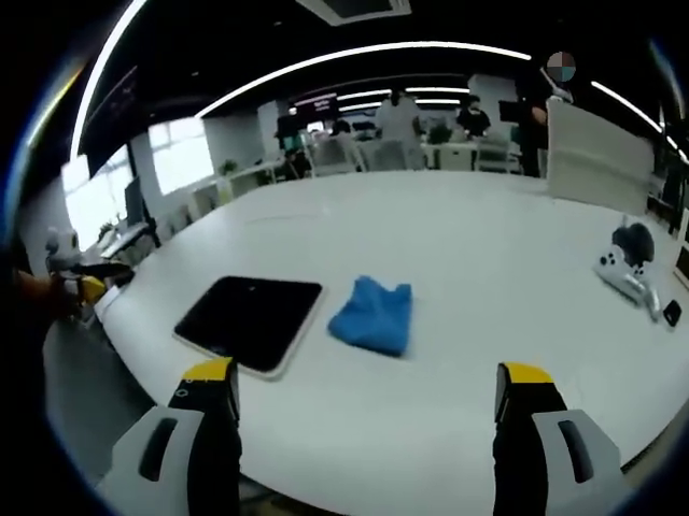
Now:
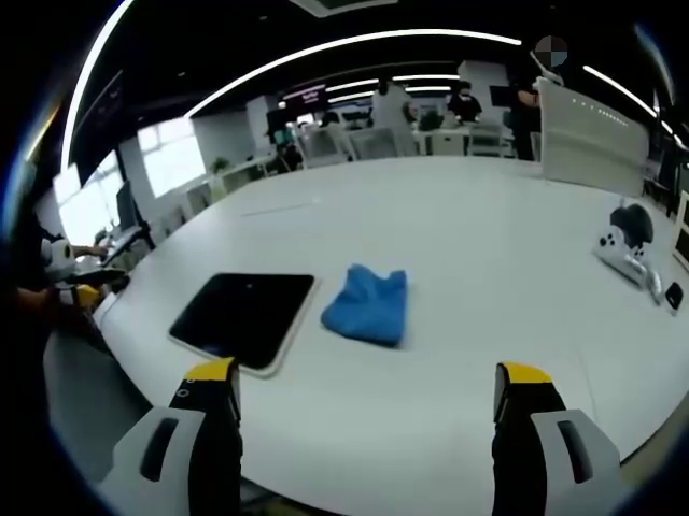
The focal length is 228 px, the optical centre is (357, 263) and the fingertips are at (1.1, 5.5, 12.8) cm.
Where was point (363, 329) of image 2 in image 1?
[368, 338]
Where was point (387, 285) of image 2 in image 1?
[392, 297]
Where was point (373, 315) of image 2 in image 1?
[378, 325]
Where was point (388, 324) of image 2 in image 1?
[392, 334]
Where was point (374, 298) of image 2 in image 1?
[380, 309]
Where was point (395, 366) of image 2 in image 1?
[398, 375]
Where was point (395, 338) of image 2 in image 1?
[399, 348]
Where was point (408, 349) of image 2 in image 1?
[412, 360]
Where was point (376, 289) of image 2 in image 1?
[382, 301]
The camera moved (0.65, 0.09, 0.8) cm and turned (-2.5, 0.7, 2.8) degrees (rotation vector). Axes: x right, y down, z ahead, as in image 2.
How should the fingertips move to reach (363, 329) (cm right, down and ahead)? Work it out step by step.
Match in image 1: (368, 338)
Lens distortion: small
Without the rotation = (368, 338) rotated by (2.5, -0.7, -2.8) degrees = (368, 327)
Parallax in x = 368 − 363 = 5 px, too small to triangulate
Depth ≈ 21.7 cm
Right of the camera ≈ 0.6 cm
Down from the camera ≈ 6.5 cm
Offset = (right, down, depth) − fingertips = (0.6, 6.5, 21.7) − (1.1, 5.5, 12.8) = (-0.5, 1.0, 8.9) cm
Between the fingers? no
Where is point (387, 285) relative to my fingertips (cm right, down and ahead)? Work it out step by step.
Match in image 1: (392, 297)
Lens distortion: small
Without the rotation = (392, 297) rotated by (2.5, -0.7, -2.8) degrees = (390, 285)
Parallax in x = 390 − 387 = 3 px, too small to triangulate
Depth ≈ 26.0 cm
Right of the camera = (x − centre x) × depth ÷ focal length = (387 − 357) × 26.0 ÷ 228 = 3.4 cm
Down from the camera = (y − centre y) × depth ÷ focal length = (285 − 263) × 26.0 ÷ 228 = 2.5 cm
Offset = (right, down, depth) − fingertips = (3.4, 2.5, 26.0) − (1.1, 5.5, 12.8) = (2.3, -3.0, 13.2) cm
Between the fingers? no
